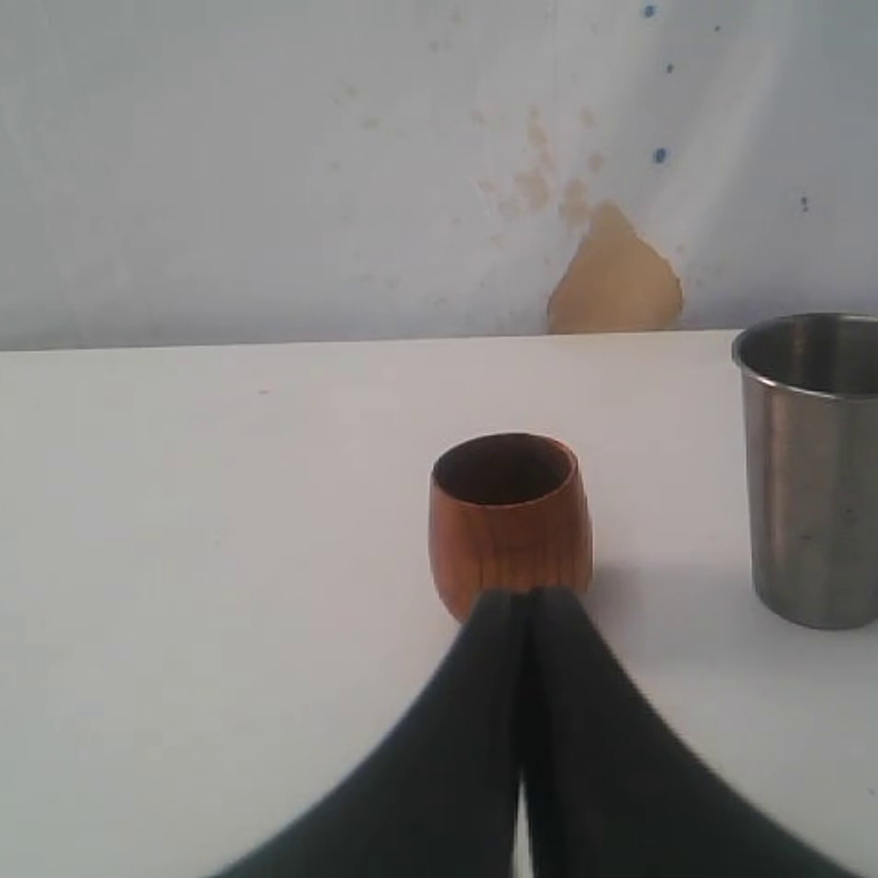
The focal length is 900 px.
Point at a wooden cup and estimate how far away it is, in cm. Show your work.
Pixel: (505, 522)
Edges: (428, 538), (586, 504)
Apparent span = √((586 - 428)² + (538 - 504)²) = 162 px
True span ≈ 7.3 cm
Depth = focal length · true span / apparent span = 900 · 7.3 / 162 = 40.6 cm
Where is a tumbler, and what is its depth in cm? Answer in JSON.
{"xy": [838, 467], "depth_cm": 35.7}
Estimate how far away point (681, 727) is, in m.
0.357
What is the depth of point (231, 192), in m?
0.764
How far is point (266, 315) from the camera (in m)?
0.815
